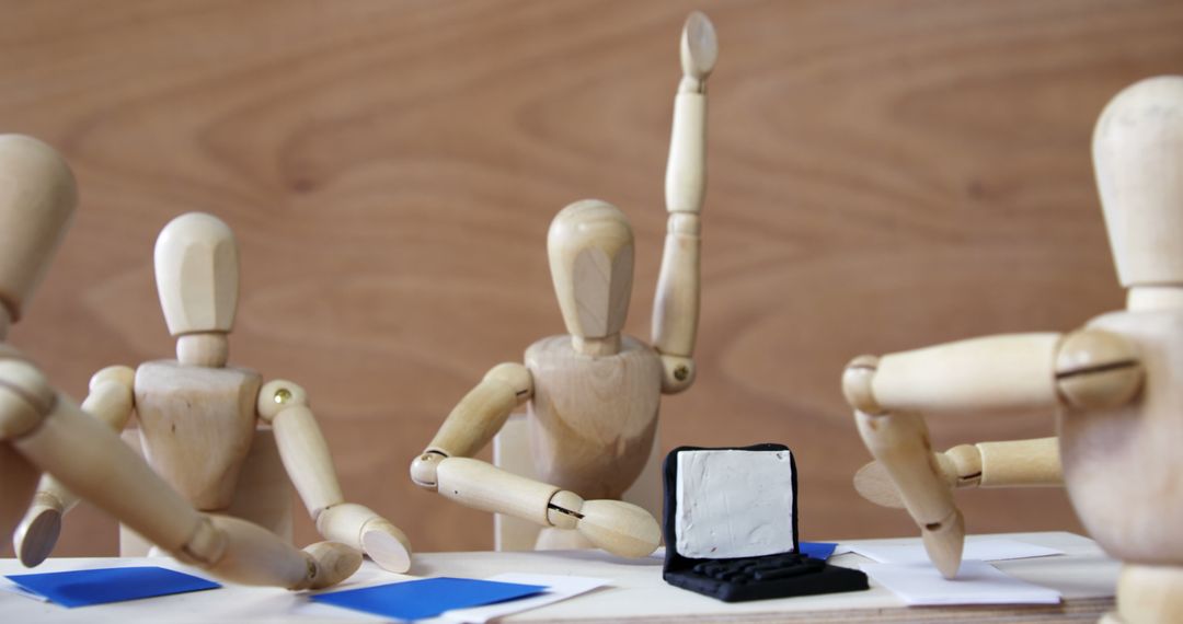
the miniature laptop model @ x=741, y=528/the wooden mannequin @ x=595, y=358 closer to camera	the miniature laptop model
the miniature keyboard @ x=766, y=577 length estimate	0.06 meters
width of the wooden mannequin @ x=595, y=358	0.06 meters
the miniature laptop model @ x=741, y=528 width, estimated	0.07 meters
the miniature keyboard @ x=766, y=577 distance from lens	0.53 meters
